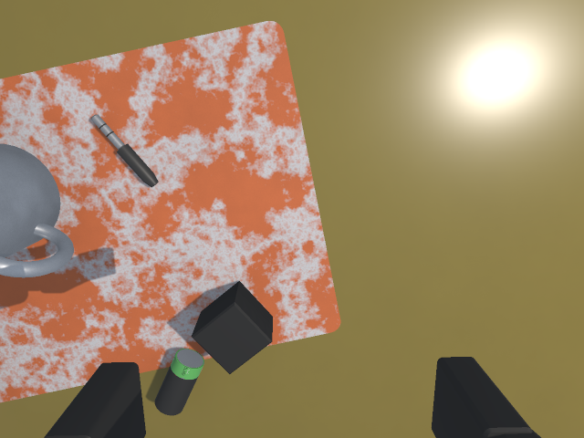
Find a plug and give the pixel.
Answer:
(127,153)

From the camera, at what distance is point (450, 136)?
1.027 feet

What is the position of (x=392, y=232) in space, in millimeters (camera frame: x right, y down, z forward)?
(85, 11, 330)

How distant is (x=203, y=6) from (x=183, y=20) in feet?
0.056

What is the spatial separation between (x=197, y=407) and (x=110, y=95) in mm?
281

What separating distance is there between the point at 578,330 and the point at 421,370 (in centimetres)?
14.9

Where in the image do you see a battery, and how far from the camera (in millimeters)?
(179, 381), 325 millimeters

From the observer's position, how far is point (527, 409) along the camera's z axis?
37.9cm

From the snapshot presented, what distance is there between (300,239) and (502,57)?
0.695ft

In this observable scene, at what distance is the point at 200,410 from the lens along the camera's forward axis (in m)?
0.363

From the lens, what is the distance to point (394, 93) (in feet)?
0.995

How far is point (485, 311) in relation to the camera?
0.352 meters

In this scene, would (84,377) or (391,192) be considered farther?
(84,377)

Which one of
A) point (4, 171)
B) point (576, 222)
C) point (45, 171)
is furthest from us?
point (576, 222)

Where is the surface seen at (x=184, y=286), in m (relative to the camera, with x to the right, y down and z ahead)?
(-0.092, 0.058, 0.333)

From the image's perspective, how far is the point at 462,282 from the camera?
344mm

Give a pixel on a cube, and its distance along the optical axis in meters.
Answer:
[234, 328], 0.296 meters

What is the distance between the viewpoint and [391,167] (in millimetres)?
317

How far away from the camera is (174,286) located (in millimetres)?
332

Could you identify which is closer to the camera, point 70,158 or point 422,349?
point 70,158
